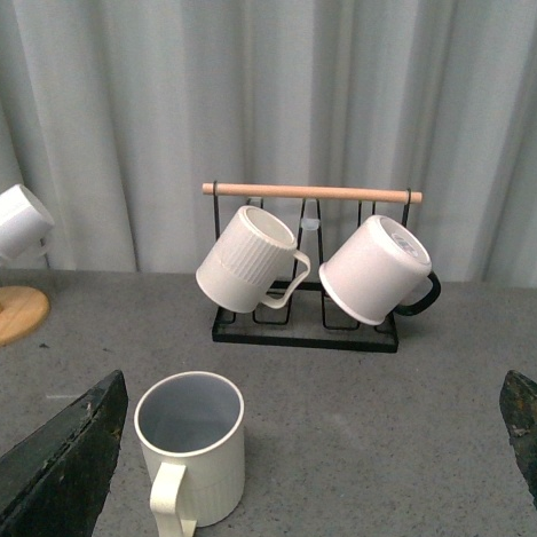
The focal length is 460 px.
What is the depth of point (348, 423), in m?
0.451
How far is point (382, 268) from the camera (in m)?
0.460
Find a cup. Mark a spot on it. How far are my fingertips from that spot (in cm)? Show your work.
Where the fingertips would meet: at (303, 382), depth: about 10.0 cm
Cup: at (189, 417), depth: about 40.1 cm
Ahead = object depth - fingertip depth = 40.1 - 10.0 = 30.1 cm
Right of the fingertips: about -7.7 cm
Down from the fingertips: about 9.8 cm
Distance = sqrt(ahead^2 + right^2 + down^2) = sqrt(30.1^2 + (-7.7)^2 + 9.8^2) = 32.6 cm
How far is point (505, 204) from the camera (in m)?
0.667
